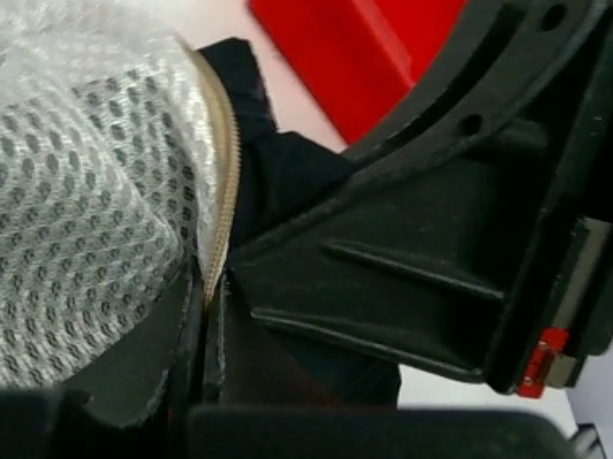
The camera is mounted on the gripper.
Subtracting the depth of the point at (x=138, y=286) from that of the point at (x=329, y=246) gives two centimetres.
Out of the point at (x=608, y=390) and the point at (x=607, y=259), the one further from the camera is the point at (x=608, y=390).
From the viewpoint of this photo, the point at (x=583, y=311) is sixteen centimetres away.
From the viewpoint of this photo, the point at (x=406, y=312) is seventeen centimetres away.
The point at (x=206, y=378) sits eight centimetres from the camera.
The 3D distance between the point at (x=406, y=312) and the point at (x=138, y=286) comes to seven centimetres.
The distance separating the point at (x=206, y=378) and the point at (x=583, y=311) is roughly eleven centimetres.
